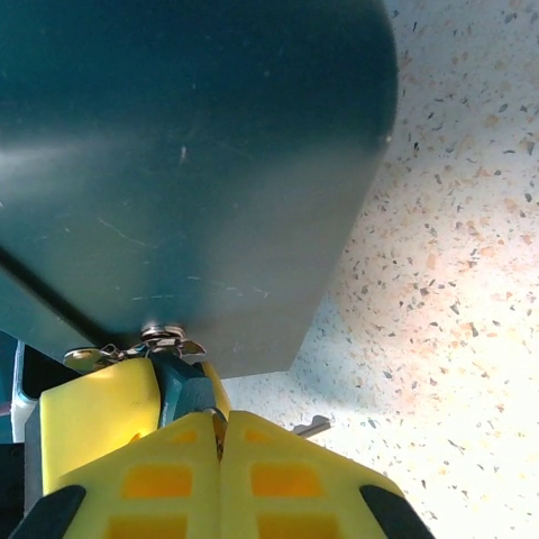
Question: I'm the arm. In my wrist camera, how far is the metal hasp at (158,332) above or below where I'm pointing?
Answer: up: 0.9 centimeters

Question: What offset, measured in the gripper's frame, separates the fingertips from the small blue padlock at (184,387)?
Answer: left: 0.8 centimeters, then up: 0.4 centimeters, then forward: 1.1 centimeters

Question: Report the distance the metal hasp at (158,332) lies ahead of the fingertips along the gripper's heading.
Answer: 2.6 centimeters

